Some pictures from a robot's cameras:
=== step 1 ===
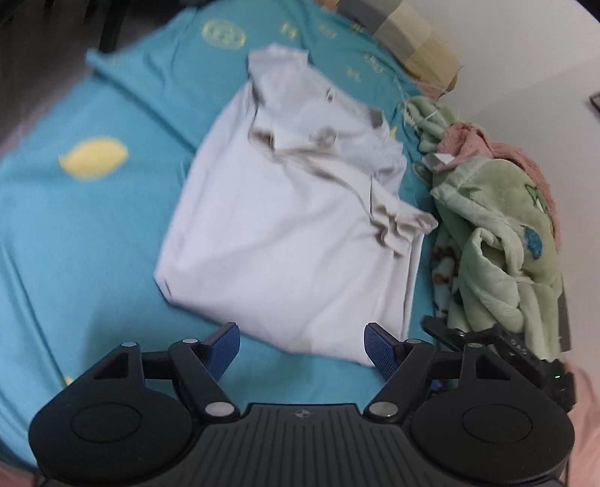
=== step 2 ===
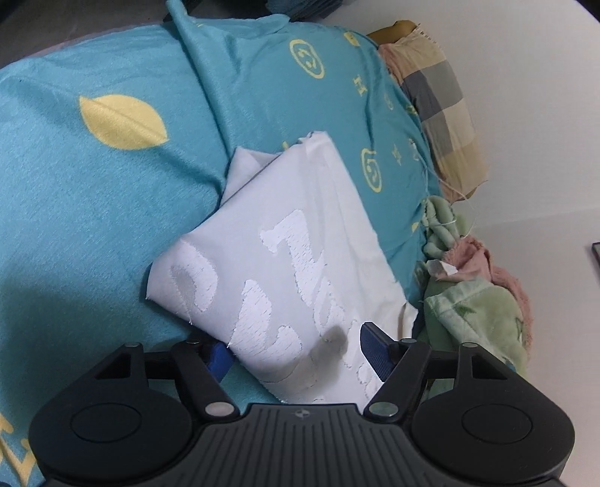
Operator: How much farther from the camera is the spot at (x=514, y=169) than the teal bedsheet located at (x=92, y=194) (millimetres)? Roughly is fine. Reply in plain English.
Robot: By about 899 mm.
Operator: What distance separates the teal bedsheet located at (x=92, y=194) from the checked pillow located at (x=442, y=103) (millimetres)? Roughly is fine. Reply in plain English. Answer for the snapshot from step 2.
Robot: Straight line: 1067 mm.
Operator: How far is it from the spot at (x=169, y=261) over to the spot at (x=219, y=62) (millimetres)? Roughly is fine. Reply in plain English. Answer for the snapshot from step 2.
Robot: About 191 mm apart.
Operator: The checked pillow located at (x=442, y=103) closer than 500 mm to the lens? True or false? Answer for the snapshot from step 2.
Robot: False
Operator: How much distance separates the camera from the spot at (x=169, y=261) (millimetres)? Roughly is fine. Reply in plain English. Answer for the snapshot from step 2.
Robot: Depth: 113 mm.
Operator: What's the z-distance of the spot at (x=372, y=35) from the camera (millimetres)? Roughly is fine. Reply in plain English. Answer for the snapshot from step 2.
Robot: That's 797 mm.
